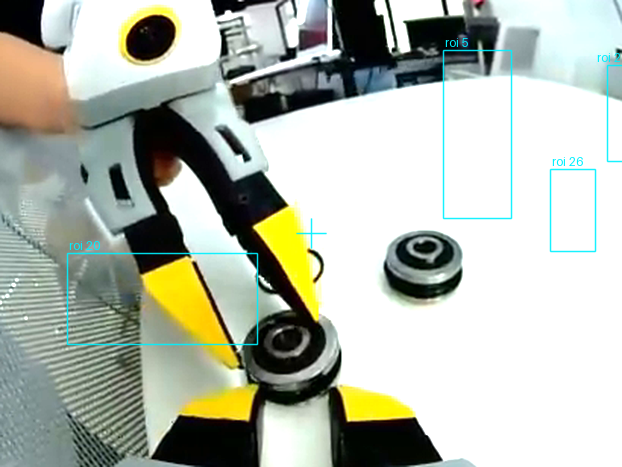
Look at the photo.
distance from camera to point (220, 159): 0.140 m
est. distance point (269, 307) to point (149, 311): 0.083 m
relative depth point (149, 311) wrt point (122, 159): 0.063 m
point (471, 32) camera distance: 1.870 m
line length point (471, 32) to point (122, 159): 2.644 m
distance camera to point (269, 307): 0.175 m
